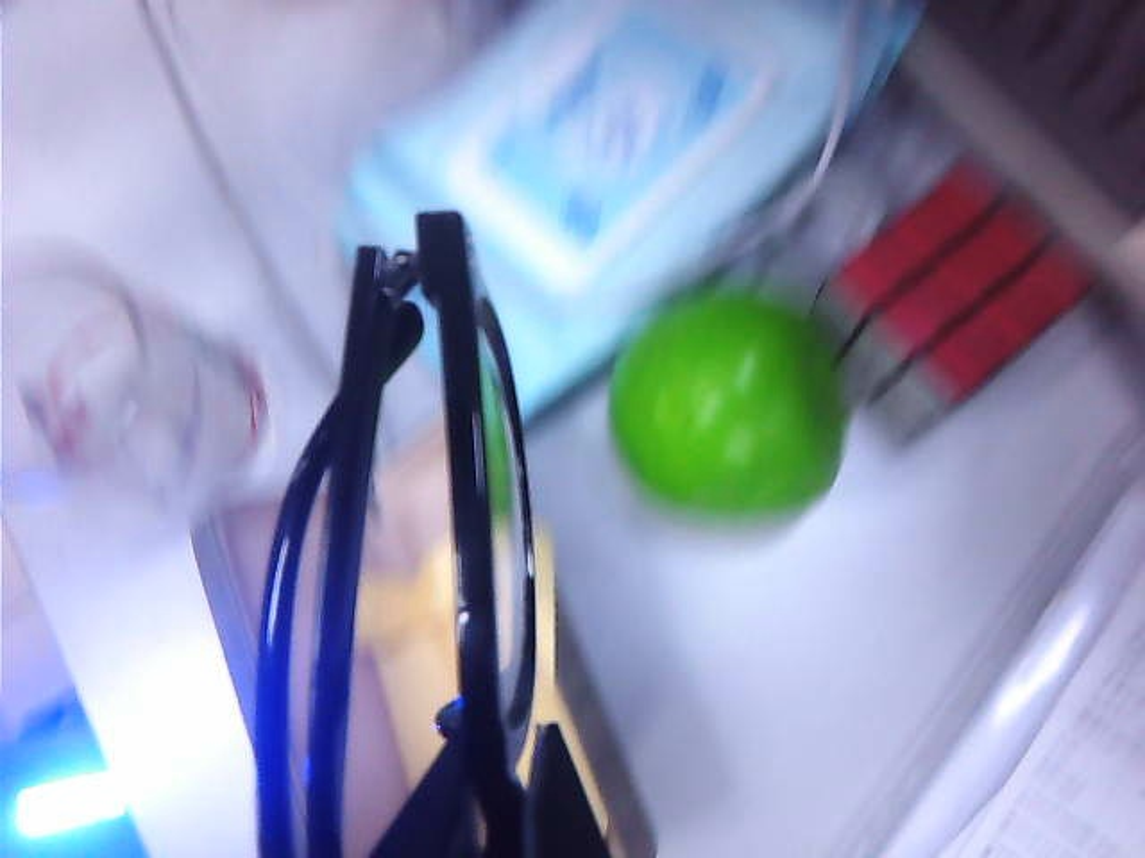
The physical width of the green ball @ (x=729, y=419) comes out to 2.8 inches.
